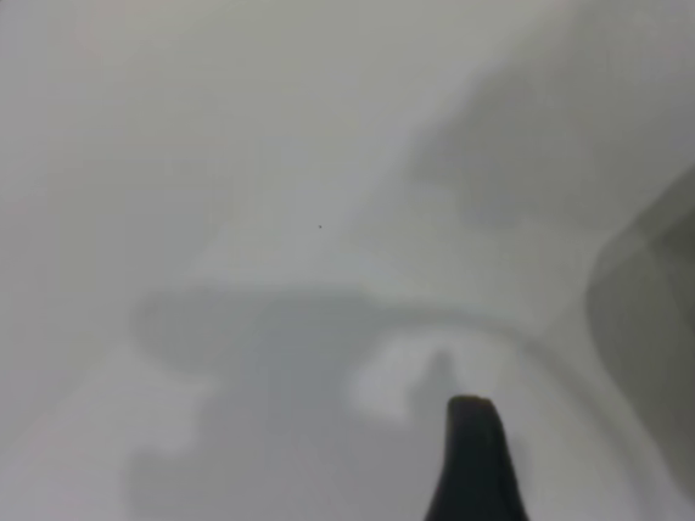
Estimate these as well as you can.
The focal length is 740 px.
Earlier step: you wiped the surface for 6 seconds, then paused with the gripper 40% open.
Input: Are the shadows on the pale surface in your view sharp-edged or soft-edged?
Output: The shadows are soft-edged and blurry.
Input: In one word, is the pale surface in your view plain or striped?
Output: Plain
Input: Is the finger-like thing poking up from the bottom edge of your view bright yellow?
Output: No, it's black.
Input: From the camera, how far is the spot at (275, 163)?
Output: 0.318 m
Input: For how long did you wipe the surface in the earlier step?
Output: You wiped the surface for 6 seconds.
